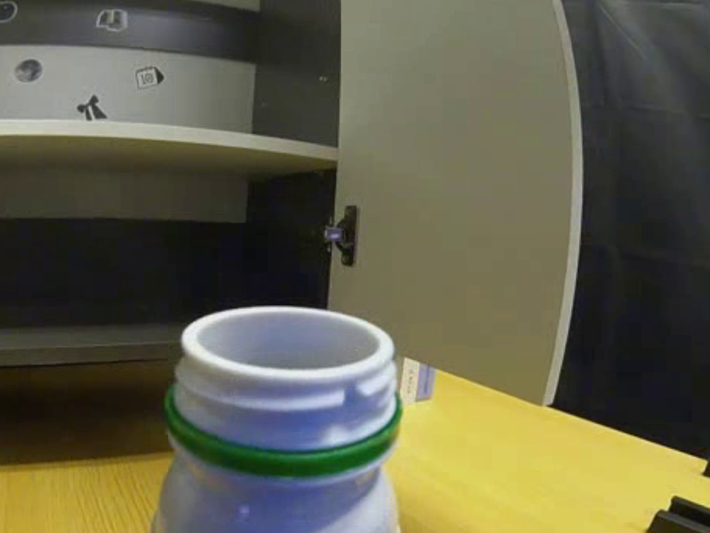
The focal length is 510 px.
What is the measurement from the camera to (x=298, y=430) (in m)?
0.073

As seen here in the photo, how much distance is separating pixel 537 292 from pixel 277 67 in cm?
53.6

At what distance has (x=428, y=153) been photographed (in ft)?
1.288

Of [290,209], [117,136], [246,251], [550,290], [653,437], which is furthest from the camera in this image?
[653,437]

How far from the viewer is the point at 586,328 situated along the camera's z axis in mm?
1221

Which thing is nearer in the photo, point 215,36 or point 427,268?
point 427,268

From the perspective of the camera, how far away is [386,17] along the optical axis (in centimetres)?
43.5

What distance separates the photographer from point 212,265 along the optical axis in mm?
681

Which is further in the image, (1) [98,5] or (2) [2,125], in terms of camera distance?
(1) [98,5]

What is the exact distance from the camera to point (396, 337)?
405 mm

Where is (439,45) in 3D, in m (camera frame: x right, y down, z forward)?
(0.080, -0.210, 0.379)

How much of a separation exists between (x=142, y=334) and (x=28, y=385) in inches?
9.41

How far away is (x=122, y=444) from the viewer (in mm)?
415

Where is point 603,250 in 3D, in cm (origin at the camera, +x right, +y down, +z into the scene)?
(66.1, -7.3, 120.6)

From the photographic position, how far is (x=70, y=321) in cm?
44.2

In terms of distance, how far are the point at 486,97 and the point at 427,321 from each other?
0.648 ft

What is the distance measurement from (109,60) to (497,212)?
597mm

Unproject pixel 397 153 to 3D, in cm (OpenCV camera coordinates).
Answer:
(4.0, -11.1, 42.4)

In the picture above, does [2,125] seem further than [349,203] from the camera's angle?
No

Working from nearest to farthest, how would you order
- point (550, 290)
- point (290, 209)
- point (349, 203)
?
point (550, 290)
point (349, 203)
point (290, 209)

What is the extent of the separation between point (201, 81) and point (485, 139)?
52.2 cm

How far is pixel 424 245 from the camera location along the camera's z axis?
392 millimetres

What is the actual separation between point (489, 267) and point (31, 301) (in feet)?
1.694
